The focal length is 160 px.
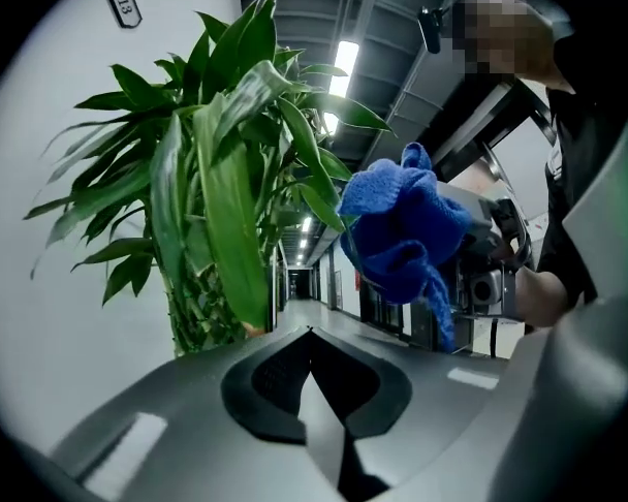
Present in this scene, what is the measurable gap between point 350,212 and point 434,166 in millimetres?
2843

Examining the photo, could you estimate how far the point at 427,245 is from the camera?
0.275 feet

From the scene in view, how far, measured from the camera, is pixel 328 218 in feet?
1.42

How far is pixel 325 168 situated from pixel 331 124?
6.223 ft

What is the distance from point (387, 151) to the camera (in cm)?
202.8

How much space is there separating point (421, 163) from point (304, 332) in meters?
0.16

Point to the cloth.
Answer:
[404, 233]

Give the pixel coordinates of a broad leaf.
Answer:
(226,208)

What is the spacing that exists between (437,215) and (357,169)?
3.10 metres

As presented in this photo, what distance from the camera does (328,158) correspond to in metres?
0.36

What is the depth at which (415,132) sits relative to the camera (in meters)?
1.62

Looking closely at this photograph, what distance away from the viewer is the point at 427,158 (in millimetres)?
105

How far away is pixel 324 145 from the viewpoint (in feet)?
7.33

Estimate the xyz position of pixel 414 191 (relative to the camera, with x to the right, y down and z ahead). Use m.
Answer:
(0.053, -0.031, 0.071)

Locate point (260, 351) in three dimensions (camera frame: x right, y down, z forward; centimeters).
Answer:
(-2.7, 5.2, 6.9)

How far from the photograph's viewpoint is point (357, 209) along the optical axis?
7.0cm
